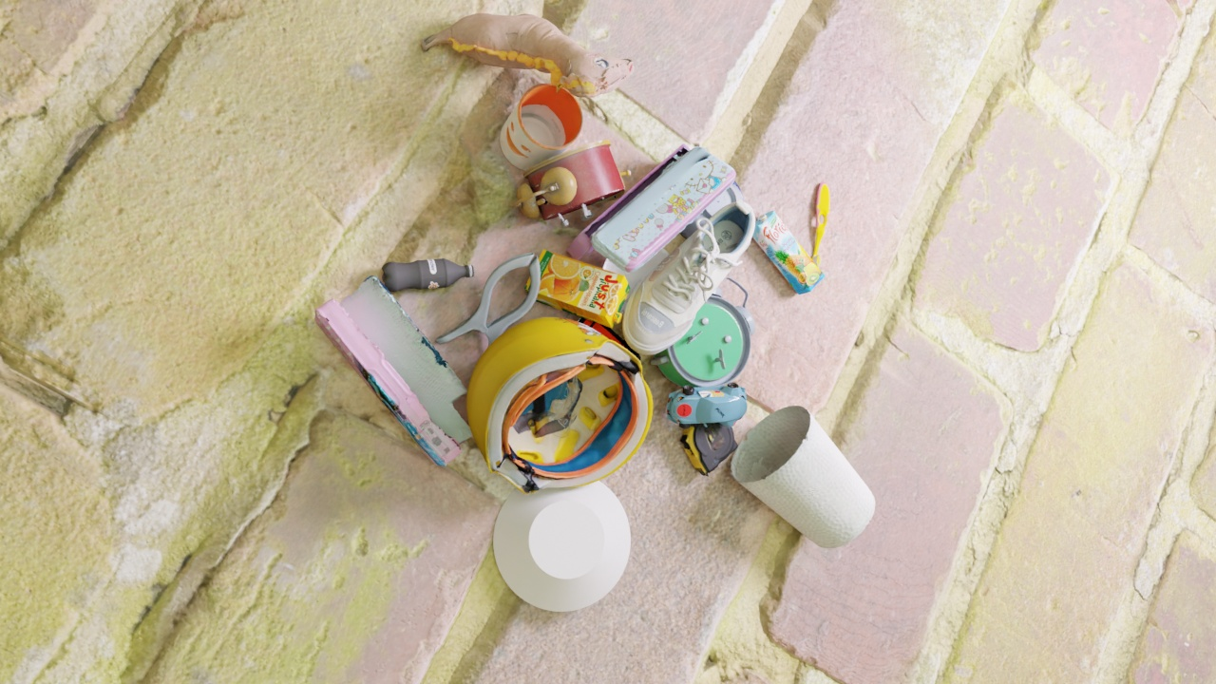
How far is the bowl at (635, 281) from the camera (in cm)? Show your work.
Opposite edges: (669, 252), (618, 316)
Actual size ≈ 10.9 cm
Apparent size = sqrt((669 - 618)^2 + (316 - 252)^2) = 82 px
Focal length ≈ 870 px
Depth = focal length * actual size / apparent size = 870 * 10.9 / 82 = 115.6 cm
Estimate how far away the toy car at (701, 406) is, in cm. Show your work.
Opposite edges: (666, 408), (747, 403)
Actual size ≈ 10.4 cm
Apparent size = sqrt((747 - 666)^2 + (408 - 403)^2) = 81 px
Depth = focal length * actual size / apparent size = 870 * 10.4 / 81 = 111.7 cm
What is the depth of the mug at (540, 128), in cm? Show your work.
Opposite edges: (572, 94), (509, 163)
Actual size ≈ 11.7 cm
Apparent size = sqrt((572 - 509)^2 + (163 - 94)^2) = 93 px
Depth = focal length * actual size / apparent size = 870 * 11.7 / 93 = 109.5 cm
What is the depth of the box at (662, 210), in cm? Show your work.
Opposite edges: (595, 263), (714, 156)
Actual size ≈ 20.6 cm
Apparent size = sqrt((714 - 595)^2 + (263 - 156)^2) = 160 px
Depth = focal length * actual size / apparent size = 870 * 20.6 / 160 = 112.0 cm
